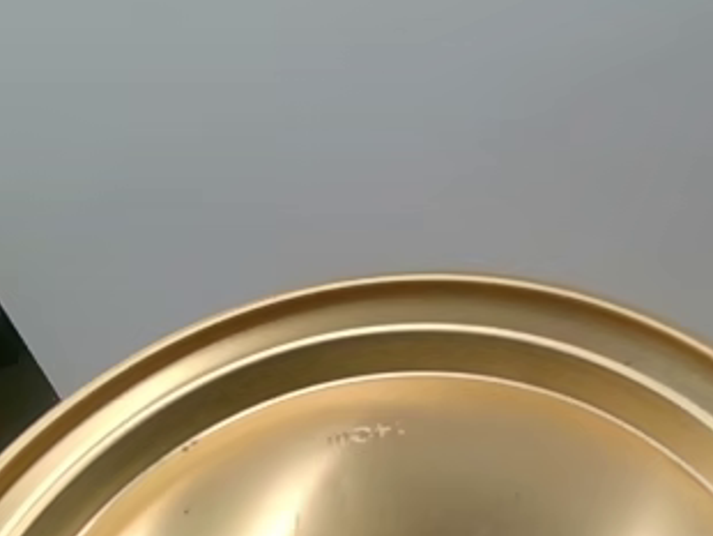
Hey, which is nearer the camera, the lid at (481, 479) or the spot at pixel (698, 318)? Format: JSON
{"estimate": "lid at (481, 479)"}

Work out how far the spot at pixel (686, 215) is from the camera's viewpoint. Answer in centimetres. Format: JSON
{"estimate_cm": 44.5}

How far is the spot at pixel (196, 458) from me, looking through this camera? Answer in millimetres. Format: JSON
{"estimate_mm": 174}

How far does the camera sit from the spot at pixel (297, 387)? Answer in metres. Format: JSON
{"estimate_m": 0.178}

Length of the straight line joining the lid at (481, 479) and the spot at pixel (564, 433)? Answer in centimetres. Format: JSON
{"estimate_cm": 1.7}

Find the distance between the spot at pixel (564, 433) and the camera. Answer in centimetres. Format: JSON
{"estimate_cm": 16.0}

